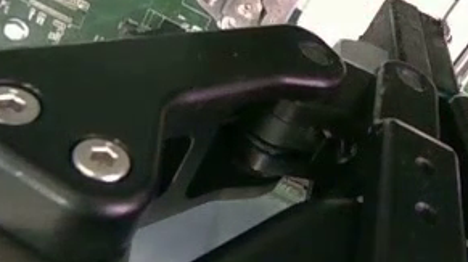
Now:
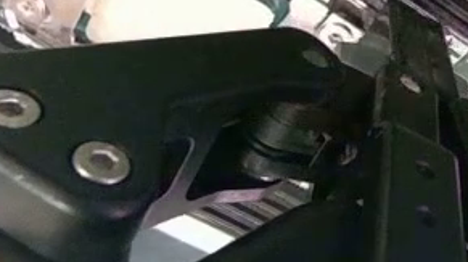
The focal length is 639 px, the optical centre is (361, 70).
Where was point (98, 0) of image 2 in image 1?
out of view
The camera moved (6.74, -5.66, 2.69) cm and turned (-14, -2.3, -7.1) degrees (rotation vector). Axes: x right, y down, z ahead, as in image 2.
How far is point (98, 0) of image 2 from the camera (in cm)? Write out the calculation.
Match in image 1: out of view, so can't triangulate
Depth: about 16.6 cm
